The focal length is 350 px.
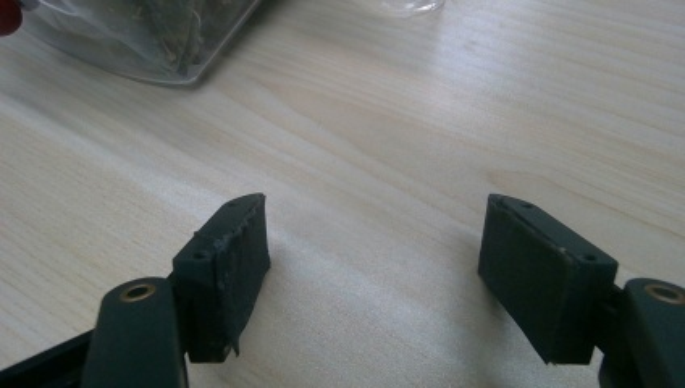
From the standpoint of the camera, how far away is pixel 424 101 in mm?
141

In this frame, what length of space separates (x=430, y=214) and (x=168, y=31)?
10.8 centimetres

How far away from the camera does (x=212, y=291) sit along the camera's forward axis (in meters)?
0.063

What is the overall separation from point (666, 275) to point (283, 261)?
116mm

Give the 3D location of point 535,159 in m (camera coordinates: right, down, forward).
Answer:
(0.070, -0.012, 0.127)

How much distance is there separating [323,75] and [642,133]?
0.414 feet

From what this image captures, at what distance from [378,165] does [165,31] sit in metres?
0.086

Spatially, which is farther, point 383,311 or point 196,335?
point 383,311

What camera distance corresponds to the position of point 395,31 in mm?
163

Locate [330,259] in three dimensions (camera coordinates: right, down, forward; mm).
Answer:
(-3, 20, 107)

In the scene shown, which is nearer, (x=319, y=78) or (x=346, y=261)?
(x=346, y=261)

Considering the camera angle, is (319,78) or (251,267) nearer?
(251,267)

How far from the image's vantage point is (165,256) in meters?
0.107

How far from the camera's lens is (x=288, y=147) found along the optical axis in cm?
12.9

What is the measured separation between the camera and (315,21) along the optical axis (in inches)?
6.57

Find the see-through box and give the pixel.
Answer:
(151, 36)

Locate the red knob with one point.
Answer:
(8, 18)

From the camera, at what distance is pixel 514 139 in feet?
0.430

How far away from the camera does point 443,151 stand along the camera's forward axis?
12.8 centimetres
